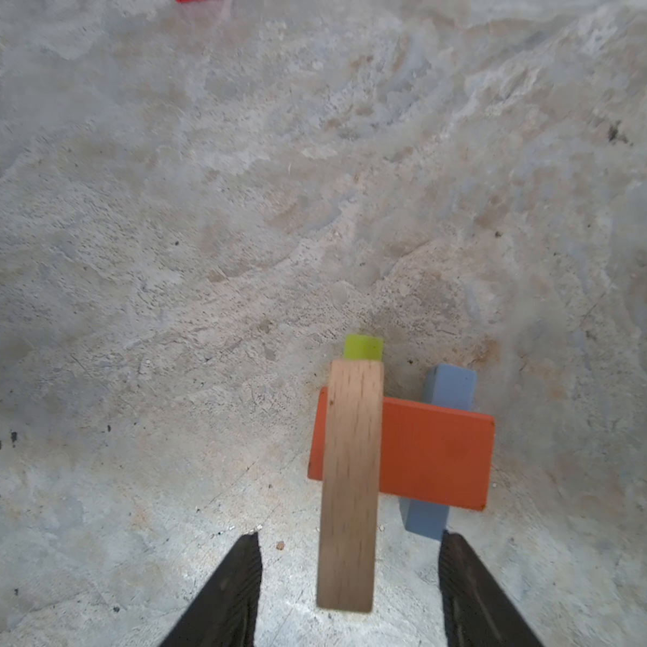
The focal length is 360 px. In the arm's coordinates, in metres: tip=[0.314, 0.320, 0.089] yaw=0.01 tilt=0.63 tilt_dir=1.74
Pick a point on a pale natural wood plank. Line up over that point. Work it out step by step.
Pale natural wood plank: pixel (344, 551)
Going straight down, the gripper lands at: (344, 557)
Error right in the picture ~ 0.000 m
Error up in the picture ~ 0.003 m
Picture right, in the arm's axes = (cos(yaw), sin(yaw)) = (cos(0.01), sin(0.01)) = (1.000, 0.010)
Picture up, in the arm's axes = (-sin(yaw), cos(yaw)) = (-0.010, 1.000)
Move = error right * picture right + error up * picture up = 0.000 * (1.000, 0.010) + 0.003 * (-0.010, 1.000) = (0.000, 0.003) m
Goal = tip + move = (0.314, 0.320) + (0.000, 0.003) = (0.314, 0.323) m
Length of the move = sqrt(0.000**2 + 0.003**2) = 0.003 m
Already lined up (within 0.02 m)? 0.003 < 0.02, so yes
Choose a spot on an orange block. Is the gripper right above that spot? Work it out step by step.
Orange block: pixel (438, 441)
Going straight down, the gripper lands at: (344, 557)
Error right in the picture ~ 0.028 m
Error up in the picture ~ 0.026 m
Picture right, in the arm's axes = (cos(yaw), sin(yaw)) = (cos(0.01), sin(0.01)) = (1.000, 0.010)
Picture up, in the arm's axes = (-sin(yaw), cos(yaw)) = (-0.010, 1.000)
Move = error right * picture right + error up * picture up = 0.028 * (1.000, 0.010) + 0.026 * (-0.010, 1.000) = (0.028, 0.026) m
Goal = tip + move = (0.314, 0.320) + (0.028, 0.026) = (0.342, 0.346) m
Length of the move = sqrt(0.028**2 + 0.026**2) = 0.038 m
Lined up (within 0.02 m)? 0.038 >= 0.02, so no
